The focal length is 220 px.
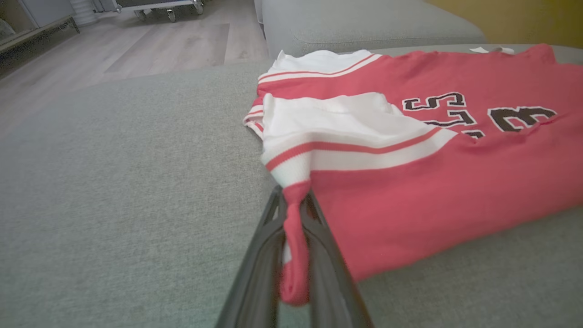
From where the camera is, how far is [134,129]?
8.37 inches

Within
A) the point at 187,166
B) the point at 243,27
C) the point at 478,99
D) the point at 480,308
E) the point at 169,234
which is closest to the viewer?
the point at 480,308

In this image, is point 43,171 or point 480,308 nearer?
point 480,308

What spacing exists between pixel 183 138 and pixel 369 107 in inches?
6.31

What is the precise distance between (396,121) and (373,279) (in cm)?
10.7

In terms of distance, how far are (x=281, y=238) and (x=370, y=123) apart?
11.7cm

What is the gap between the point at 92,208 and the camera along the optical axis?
5.92 inches

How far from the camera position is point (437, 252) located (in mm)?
124

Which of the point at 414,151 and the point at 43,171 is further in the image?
the point at 43,171

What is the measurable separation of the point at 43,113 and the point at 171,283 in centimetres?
33.0

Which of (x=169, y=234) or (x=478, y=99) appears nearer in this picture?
(x=169, y=234)

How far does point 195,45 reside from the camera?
154.7cm

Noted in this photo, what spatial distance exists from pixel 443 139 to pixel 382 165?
0.201 ft

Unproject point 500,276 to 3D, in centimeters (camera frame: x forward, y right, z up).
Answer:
(11.5, 11.4, -5.6)

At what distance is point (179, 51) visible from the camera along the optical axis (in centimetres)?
147.6

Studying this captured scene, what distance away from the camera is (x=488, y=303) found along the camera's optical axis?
10.8cm

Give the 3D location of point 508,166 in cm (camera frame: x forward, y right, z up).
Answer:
(14.2, 14.4, 0.5)

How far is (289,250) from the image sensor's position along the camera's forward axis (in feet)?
0.244

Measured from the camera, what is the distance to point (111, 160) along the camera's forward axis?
18.3 centimetres

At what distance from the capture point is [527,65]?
0.272 m

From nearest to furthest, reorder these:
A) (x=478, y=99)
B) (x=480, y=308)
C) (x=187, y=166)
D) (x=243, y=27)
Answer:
(x=480, y=308) < (x=187, y=166) < (x=478, y=99) < (x=243, y=27)

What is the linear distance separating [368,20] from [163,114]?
568mm

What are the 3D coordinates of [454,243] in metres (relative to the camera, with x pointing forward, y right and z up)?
(0.119, 0.089, -0.038)
